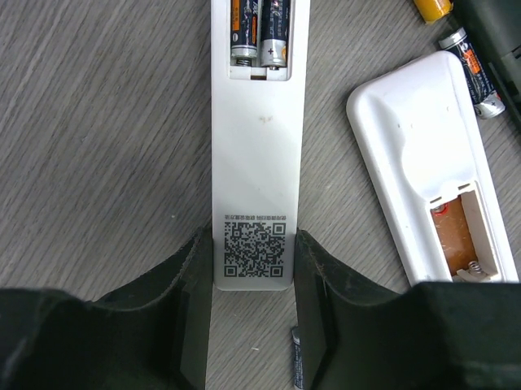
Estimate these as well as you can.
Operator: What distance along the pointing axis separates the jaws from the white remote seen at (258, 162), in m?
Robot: 0.007 metres
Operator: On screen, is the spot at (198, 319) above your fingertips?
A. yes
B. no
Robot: B
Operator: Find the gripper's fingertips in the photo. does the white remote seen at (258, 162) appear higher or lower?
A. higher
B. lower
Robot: A
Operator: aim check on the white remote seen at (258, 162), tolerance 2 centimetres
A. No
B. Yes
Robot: A
